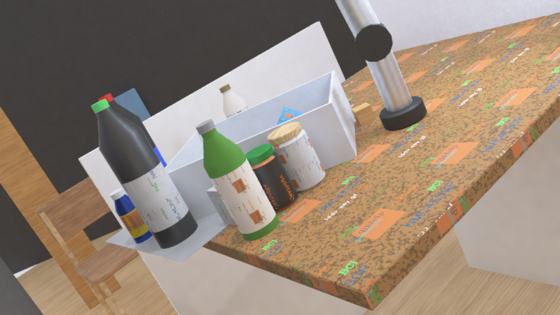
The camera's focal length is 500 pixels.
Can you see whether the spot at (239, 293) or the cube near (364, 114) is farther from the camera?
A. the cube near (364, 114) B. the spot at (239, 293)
B
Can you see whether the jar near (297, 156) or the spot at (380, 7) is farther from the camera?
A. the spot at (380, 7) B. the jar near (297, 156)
A
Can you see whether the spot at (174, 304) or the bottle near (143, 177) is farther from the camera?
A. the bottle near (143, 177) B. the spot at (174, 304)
B
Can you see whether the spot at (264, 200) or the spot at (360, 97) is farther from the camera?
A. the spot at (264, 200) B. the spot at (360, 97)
B
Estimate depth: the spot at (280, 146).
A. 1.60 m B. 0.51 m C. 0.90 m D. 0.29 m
C
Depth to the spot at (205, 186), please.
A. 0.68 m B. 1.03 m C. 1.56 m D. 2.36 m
B
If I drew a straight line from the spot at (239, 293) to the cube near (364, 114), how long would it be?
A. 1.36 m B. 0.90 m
B
